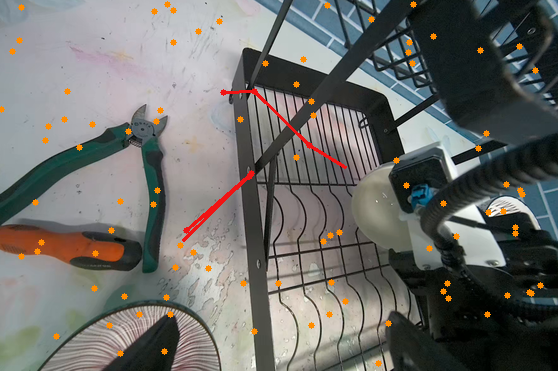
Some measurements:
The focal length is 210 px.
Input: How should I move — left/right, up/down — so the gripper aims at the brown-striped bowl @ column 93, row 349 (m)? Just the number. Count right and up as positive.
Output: (-0.137, -0.076)
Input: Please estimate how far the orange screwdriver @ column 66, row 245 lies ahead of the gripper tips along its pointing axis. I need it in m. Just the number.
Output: 0.085
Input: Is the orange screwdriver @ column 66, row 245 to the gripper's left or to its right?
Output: left
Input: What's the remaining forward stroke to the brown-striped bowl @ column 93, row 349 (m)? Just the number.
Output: 0.034
